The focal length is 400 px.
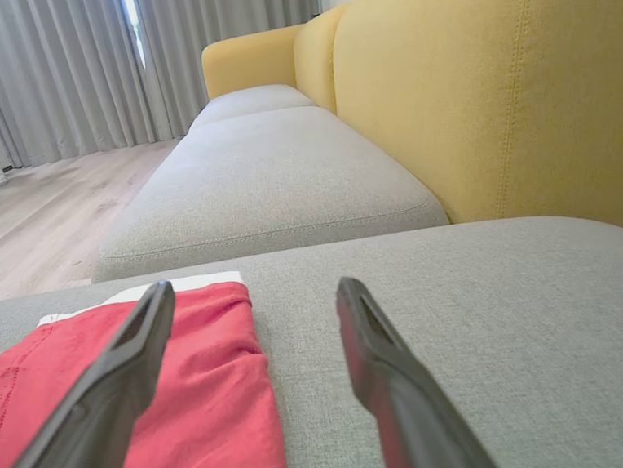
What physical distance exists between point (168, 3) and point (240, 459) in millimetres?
3725

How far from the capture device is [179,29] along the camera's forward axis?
3241 millimetres

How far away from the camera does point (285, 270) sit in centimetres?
37.8

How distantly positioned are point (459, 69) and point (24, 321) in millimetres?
617

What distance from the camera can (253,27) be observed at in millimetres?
3320

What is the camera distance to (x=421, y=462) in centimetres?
6.5

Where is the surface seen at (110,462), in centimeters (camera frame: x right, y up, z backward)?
(-3.4, -3.9, -6.1)

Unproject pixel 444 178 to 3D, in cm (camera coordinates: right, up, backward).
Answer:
(20.4, 8.5, -66.9)

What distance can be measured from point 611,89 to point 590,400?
1.416 ft

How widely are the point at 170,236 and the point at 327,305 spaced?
0.362 m

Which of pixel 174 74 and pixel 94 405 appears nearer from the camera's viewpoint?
pixel 94 405

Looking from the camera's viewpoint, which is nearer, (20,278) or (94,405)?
(94,405)

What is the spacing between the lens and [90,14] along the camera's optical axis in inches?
121.45

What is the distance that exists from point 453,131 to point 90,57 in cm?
353.9

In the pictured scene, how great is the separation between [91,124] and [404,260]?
12.330ft

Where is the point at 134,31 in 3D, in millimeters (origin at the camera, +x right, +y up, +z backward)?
(-1439, 1660, -3192)

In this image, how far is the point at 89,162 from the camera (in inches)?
121.83

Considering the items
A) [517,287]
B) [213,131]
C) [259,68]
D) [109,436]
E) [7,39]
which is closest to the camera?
[109,436]

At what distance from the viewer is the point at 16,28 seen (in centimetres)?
301.7

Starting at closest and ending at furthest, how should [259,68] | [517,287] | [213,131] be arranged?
[517,287] < [213,131] < [259,68]

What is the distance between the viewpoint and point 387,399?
0.076 meters

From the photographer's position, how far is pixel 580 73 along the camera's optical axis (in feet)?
1.650

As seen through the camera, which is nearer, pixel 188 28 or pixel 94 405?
pixel 94 405
